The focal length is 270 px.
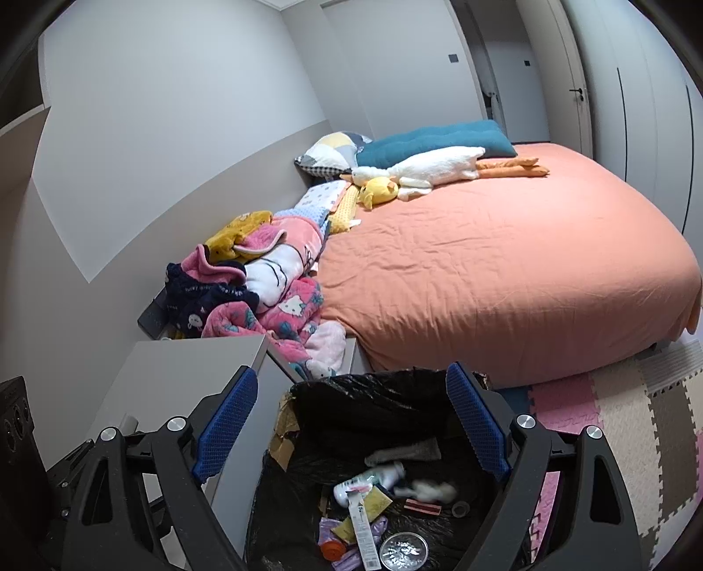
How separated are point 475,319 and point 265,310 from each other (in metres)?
0.572

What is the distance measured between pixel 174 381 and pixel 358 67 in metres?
2.819

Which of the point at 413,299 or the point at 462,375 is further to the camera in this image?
the point at 413,299

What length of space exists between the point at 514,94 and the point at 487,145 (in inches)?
100.20

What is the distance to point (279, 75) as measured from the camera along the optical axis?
57.78 inches

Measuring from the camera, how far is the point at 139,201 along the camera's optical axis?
0.587 metres

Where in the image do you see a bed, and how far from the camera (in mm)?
(505, 271), 708 mm

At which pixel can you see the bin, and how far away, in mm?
[382, 391], 385 mm

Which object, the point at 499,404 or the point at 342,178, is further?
the point at 342,178

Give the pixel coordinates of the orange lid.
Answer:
[331, 549]

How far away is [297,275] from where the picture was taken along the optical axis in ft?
2.858

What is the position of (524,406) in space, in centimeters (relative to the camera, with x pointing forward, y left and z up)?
(74.6, -60.2, -38.7)

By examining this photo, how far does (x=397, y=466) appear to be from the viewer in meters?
0.421

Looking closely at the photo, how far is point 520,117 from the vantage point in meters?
2.547

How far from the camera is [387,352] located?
78.2 centimetres

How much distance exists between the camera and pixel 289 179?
148.7 cm

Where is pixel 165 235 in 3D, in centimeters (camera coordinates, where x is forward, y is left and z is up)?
(69.0, 59.1, 19.2)

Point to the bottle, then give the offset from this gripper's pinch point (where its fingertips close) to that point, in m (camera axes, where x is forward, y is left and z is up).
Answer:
[369,481], offset (0.282, -0.030, -0.304)

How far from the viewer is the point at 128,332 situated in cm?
53.9

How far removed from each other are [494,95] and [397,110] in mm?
1870

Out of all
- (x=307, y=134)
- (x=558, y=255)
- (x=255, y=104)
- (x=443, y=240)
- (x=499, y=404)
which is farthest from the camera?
(x=307, y=134)
